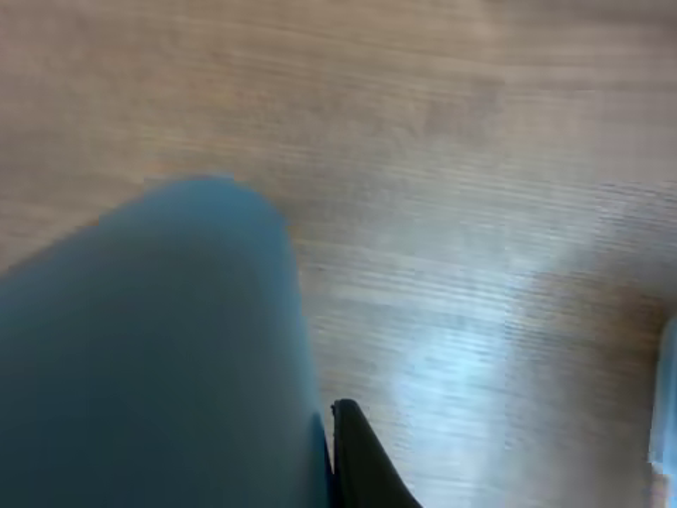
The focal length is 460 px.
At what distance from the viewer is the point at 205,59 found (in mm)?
235

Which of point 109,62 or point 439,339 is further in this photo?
point 109,62

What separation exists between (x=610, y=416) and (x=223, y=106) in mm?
234

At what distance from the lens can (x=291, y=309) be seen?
0.21 m

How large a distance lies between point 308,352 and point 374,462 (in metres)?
0.14

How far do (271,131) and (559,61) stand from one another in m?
0.15

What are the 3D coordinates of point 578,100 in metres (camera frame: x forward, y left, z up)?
(0.232, -0.121, 0.077)

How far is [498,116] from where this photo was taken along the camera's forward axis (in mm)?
230

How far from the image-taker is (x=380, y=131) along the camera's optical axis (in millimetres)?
229

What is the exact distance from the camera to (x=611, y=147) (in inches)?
8.97

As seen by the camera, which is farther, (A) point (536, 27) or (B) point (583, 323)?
(A) point (536, 27)

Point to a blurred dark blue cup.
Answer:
(127, 367)

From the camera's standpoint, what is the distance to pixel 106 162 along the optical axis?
0.737 ft

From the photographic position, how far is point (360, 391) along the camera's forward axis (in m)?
0.21

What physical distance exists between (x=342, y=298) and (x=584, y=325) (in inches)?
4.43

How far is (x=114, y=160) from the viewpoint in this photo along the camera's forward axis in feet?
0.74

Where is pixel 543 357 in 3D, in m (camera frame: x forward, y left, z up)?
(0.210, -0.094, -0.047)
